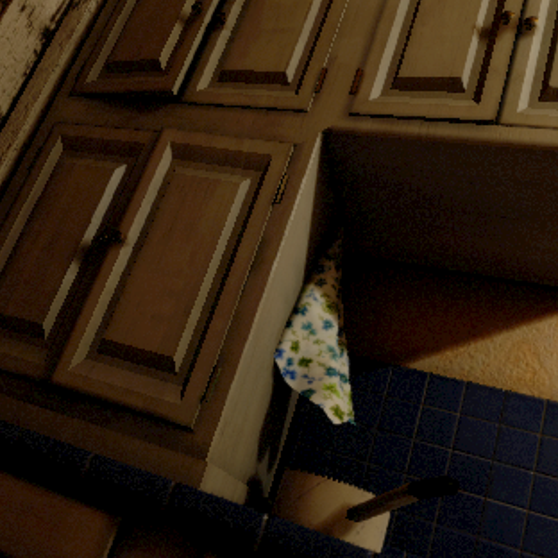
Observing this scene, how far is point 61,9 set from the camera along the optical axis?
1.45 metres

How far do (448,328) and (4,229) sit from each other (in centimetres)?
107

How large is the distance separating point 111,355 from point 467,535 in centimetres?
83

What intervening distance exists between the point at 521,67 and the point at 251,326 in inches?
27.6

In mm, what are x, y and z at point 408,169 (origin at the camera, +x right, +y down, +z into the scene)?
(252, -215, 1209)

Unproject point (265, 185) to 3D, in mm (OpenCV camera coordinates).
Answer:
(-33, -176, 1129)

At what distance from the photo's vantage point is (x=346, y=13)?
4.32 feet

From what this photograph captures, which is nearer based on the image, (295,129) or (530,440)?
(295,129)

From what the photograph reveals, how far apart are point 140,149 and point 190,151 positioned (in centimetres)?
13

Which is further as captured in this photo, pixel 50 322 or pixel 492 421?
pixel 492 421

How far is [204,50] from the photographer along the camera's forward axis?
1.35 metres

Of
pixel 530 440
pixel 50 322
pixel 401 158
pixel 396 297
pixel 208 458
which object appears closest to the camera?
pixel 208 458

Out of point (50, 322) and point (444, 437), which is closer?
point (50, 322)

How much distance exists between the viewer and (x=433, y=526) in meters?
1.23

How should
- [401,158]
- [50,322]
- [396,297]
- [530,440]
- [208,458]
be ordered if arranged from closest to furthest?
1. [208,458]
2. [50,322]
3. [401,158]
4. [530,440]
5. [396,297]

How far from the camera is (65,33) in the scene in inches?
57.1

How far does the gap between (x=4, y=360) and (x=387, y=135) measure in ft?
2.81

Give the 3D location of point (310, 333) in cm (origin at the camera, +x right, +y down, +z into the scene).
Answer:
(6, 12, 121)

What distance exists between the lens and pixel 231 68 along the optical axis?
1.30 m

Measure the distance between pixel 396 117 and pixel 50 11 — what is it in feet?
2.96

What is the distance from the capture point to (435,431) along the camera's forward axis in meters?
1.32

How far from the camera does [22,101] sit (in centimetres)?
136

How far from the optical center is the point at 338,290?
4.36ft
